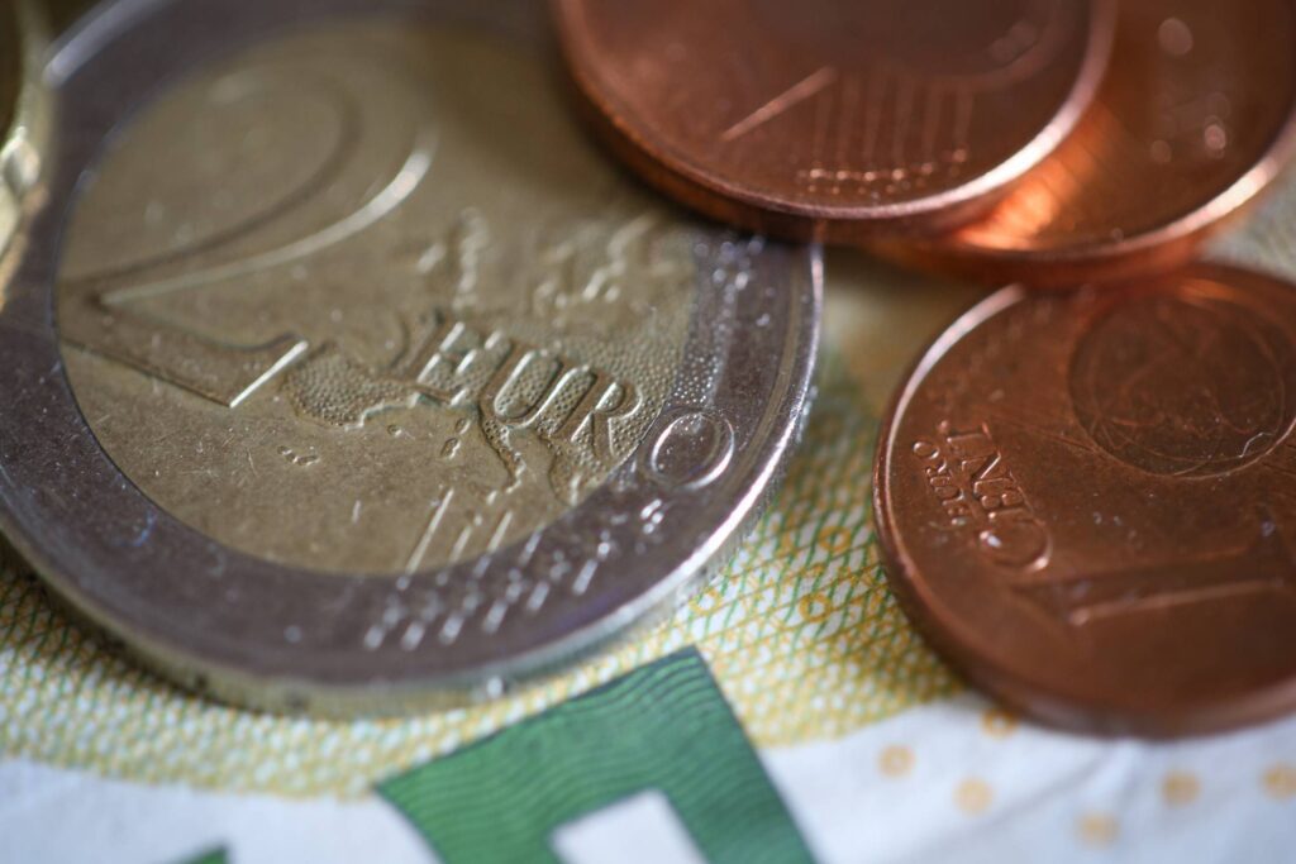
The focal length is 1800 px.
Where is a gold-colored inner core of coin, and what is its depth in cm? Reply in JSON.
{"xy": [368, 304], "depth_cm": 5.2}
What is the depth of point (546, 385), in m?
0.05
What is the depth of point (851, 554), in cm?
4.9
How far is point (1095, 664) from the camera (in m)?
0.04
